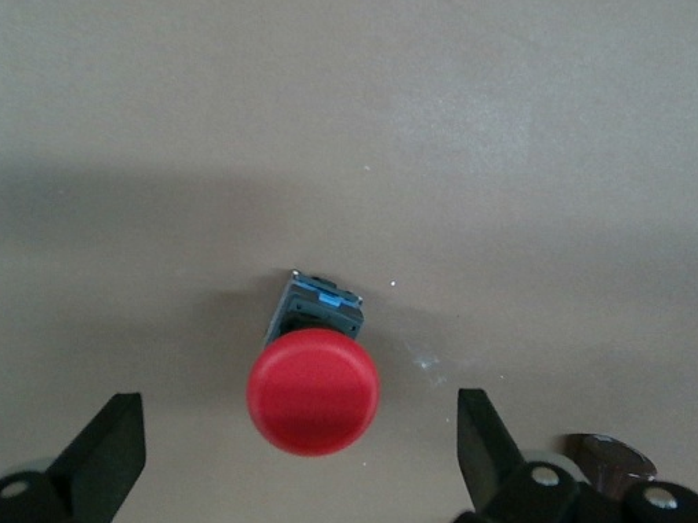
lens-to-red button distance: 0.160 metres
alignment offset from the gripper axis to the red button: 0.003 metres to the right, then 0.007 metres up
